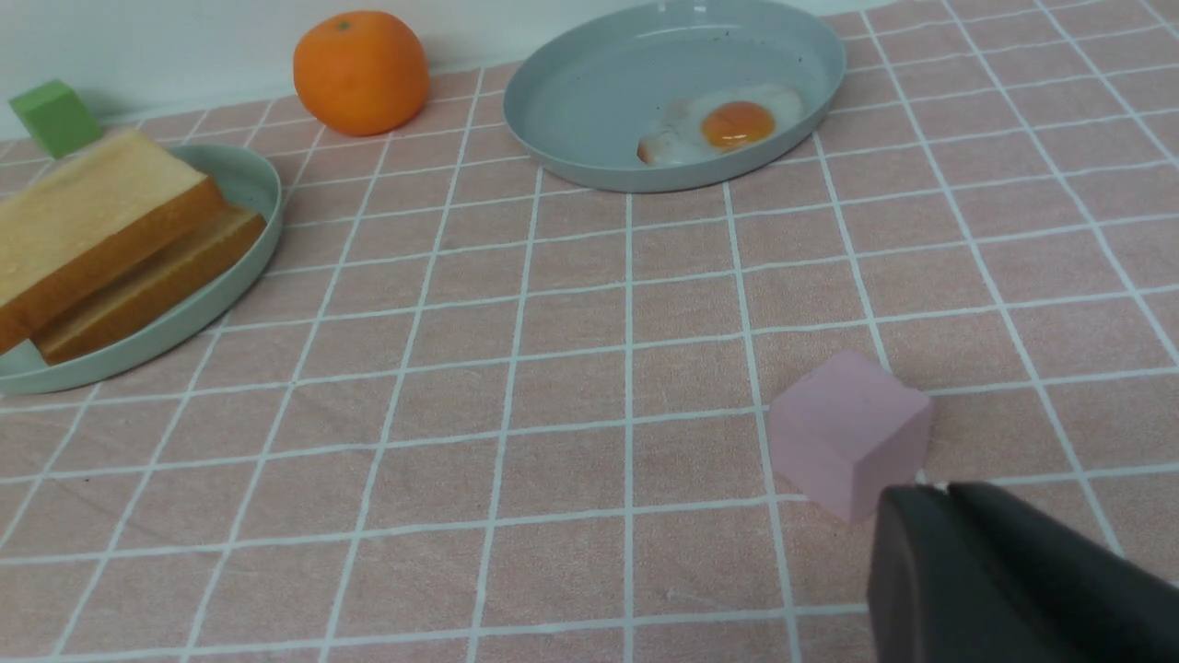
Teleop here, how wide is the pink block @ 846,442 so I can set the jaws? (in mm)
It's about 49 millimetres across.
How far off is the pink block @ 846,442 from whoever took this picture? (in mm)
I'd estimate 245 millimetres.
